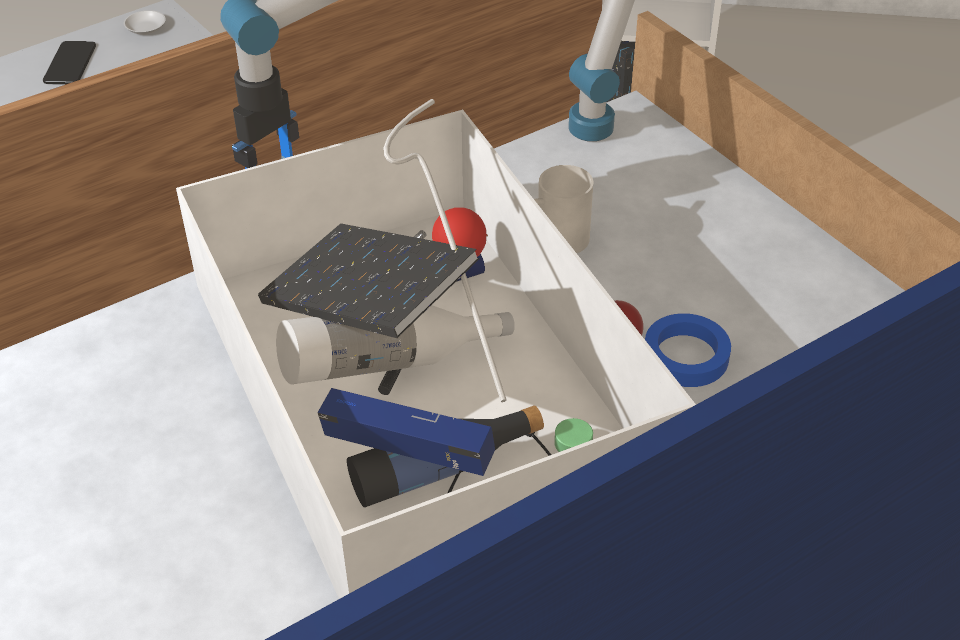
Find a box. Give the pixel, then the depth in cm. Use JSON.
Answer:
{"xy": [407, 431], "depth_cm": 141.7}

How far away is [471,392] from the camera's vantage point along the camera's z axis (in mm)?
1606

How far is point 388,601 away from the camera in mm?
800

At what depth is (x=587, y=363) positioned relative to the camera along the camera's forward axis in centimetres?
160.4

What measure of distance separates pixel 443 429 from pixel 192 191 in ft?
1.61

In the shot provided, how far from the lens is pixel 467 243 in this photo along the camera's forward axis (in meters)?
1.68

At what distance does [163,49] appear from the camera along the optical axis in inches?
109.35

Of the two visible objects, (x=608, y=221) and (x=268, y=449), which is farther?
(x=608, y=221)

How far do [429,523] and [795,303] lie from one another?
67.6 cm

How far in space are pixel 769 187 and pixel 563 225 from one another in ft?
1.14

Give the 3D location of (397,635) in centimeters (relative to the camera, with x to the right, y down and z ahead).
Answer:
(-5.3, 20.3, 82.8)

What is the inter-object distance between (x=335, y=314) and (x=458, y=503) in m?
0.31

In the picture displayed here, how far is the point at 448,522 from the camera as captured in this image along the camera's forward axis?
130.6 cm

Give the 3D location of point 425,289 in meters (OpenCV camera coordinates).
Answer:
(-0.062, -0.035, 1.478)

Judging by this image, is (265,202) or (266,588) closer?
(266,588)

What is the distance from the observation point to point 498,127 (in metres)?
2.14

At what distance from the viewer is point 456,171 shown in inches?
71.56

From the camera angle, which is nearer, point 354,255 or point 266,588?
point 266,588
